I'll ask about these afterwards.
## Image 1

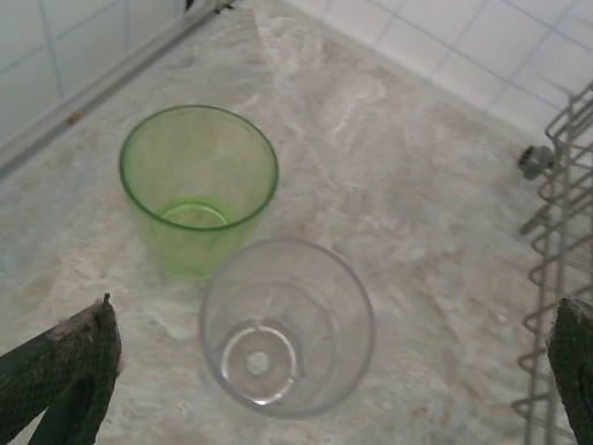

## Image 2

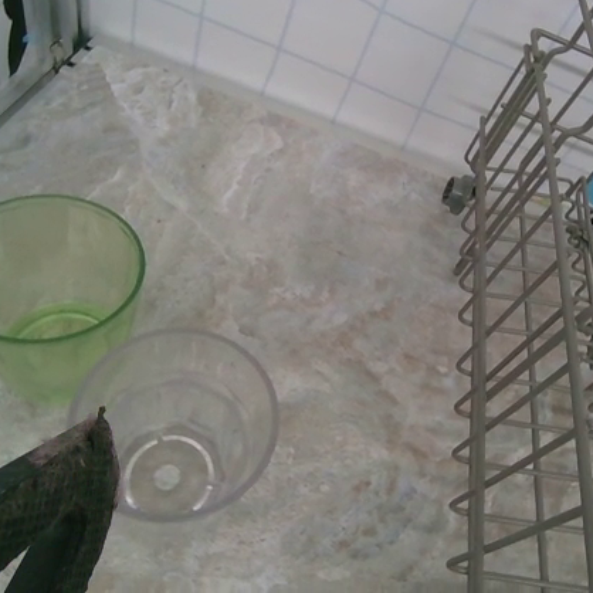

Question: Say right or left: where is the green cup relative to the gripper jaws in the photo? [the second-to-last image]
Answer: Left.

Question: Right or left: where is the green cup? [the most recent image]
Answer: Left.

